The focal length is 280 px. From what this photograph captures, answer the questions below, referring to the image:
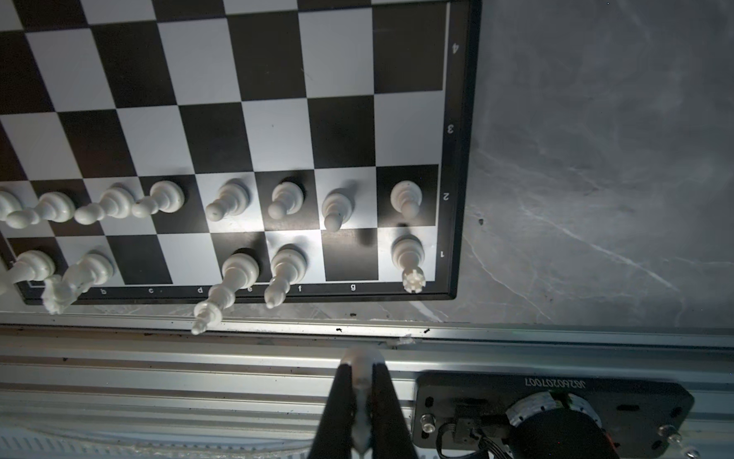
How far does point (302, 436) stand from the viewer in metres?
0.250

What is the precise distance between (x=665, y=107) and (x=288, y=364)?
27.7cm

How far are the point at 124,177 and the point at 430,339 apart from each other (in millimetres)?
227

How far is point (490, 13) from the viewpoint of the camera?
12.9 cm

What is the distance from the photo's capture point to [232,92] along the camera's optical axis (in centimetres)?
12.9

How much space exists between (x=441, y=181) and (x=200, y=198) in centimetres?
12.9

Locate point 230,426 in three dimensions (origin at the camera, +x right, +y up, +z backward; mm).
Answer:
(-120, -162, -249)

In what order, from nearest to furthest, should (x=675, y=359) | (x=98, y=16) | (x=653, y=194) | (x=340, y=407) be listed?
1. (x=340, y=407)
2. (x=98, y=16)
3. (x=653, y=194)
4. (x=675, y=359)

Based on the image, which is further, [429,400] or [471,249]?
[429,400]

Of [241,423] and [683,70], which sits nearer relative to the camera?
[683,70]

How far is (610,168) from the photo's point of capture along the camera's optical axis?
6.14 inches

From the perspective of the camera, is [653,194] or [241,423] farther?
[241,423]

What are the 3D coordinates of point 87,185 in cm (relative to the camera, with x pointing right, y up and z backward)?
(-15.2, 2.3, -14.8)

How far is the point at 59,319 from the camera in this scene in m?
0.218

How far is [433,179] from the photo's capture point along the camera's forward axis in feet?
0.471

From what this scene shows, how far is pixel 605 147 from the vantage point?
0.152 m

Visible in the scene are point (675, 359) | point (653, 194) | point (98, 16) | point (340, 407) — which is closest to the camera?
point (340, 407)

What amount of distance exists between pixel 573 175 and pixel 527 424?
16.5 centimetres

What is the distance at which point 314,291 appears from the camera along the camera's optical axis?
17.1 cm

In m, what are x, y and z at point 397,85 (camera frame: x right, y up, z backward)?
(0.014, 0.062, -0.127)

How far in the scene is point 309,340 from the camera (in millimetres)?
228

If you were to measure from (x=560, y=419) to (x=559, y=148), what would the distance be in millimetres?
165

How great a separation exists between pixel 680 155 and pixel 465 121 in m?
0.124
